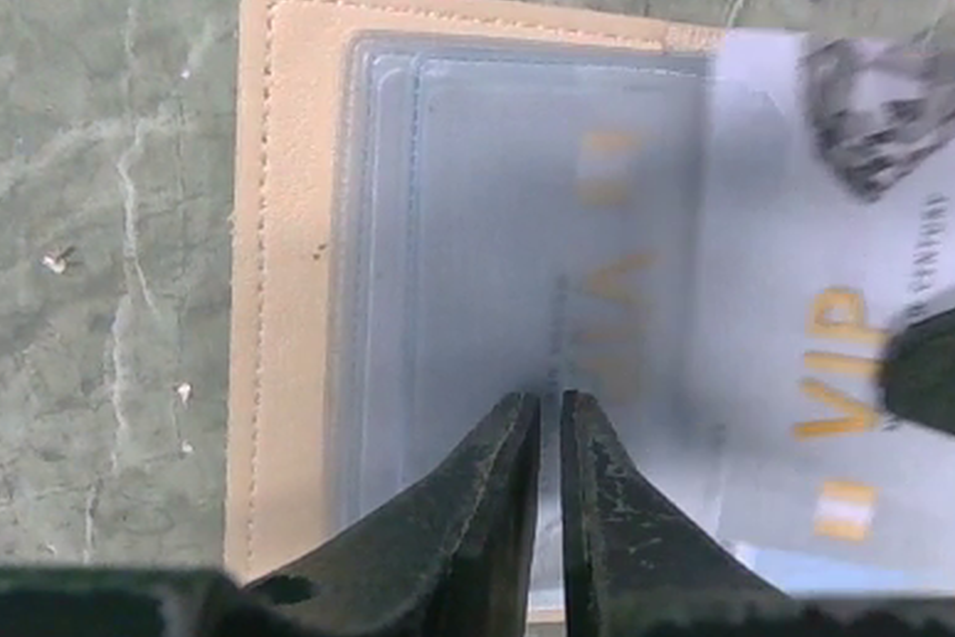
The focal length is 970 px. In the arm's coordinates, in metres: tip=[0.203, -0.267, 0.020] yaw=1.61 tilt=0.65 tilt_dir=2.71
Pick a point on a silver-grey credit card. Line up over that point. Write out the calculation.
Silver-grey credit card: at (773, 258)
Going straight down, the gripper lands at: (567, 390)
Error right in the image ≈ 0.030 m
Error up in the image ≈ 0.024 m
Image right, in the arm's axes = (cos(yaw), sin(yaw)) = (cos(1.61), sin(1.61)) = (-0.039, 0.999)
Image up, in the arm's axes = (-sin(yaw), cos(yaw)) = (-0.999, -0.039)
Move = error right · image right + error up · image up = 0.030 · (-0.039, 0.999) + 0.024 · (-0.999, -0.039) = (-0.025, 0.029) m
Goal = tip + move = (0.203, -0.267) + (-0.025, 0.029) = (0.178, -0.238) m
Distance to move = √((-0.025)² + 0.029²) = 0.038 m
Already lined up (within 0.02 m)? 0.038 ≥ 0.02, so no
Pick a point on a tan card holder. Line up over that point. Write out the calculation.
Tan card holder: at (287, 270)
Going straight down, the gripper lands at: (567, 390)
Error right in the image ≈ -0.043 m
Error up in the image ≈ 0.025 m
Image right, in the arm's axes = (cos(yaw), sin(yaw)) = (cos(1.61), sin(1.61)) = (-0.039, 0.999)
Image up, in the arm's axes = (-sin(yaw), cos(yaw)) = (-0.999, -0.039)
Move = error right · image right + error up · image up = -0.043 · (-0.039, 0.999) + 0.025 · (-0.999, -0.039) = (-0.023, -0.044) m
Goal = tip + move = (0.203, -0.267) + (-0.023, -0.044) = (0.180, -0.311) m
Distance to move = √((-0.023)² + (-0.044)²) = 0.050 m
Already lined up (within 0.02 m)? 0.050 ≥ 0.02, so no
